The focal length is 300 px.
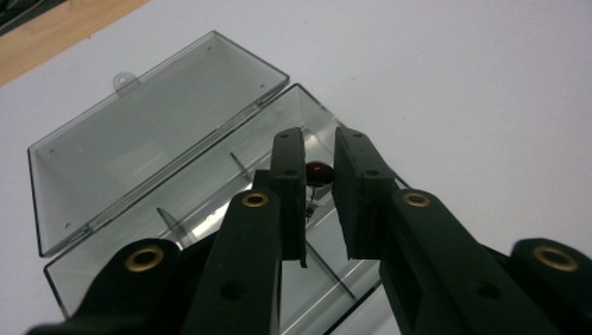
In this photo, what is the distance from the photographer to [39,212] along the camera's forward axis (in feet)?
0.680

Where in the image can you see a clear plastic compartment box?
[173,210]

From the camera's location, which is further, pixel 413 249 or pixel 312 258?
pixel 312 258

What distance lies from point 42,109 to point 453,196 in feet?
1.148

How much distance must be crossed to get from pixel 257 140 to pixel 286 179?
0.467 feet

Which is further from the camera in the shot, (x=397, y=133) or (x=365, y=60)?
(x=365, y=60)

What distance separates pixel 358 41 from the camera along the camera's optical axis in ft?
0.901

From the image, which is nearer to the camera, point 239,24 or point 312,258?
point 312,258

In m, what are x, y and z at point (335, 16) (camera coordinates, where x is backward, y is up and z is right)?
(-0.288, 0.145, 0.038)

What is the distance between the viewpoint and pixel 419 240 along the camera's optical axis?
2.48 inches

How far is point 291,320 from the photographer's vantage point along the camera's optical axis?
0.188m

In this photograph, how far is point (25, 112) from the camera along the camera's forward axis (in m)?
0.269

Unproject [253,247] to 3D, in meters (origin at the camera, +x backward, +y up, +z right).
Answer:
(-0.062, -0.016, -0.009)

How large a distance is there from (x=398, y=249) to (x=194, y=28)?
0.296 m

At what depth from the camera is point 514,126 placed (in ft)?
0.759

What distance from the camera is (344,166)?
3.85 inches

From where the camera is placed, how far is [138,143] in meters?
0.245

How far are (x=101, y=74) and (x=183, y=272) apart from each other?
287mm
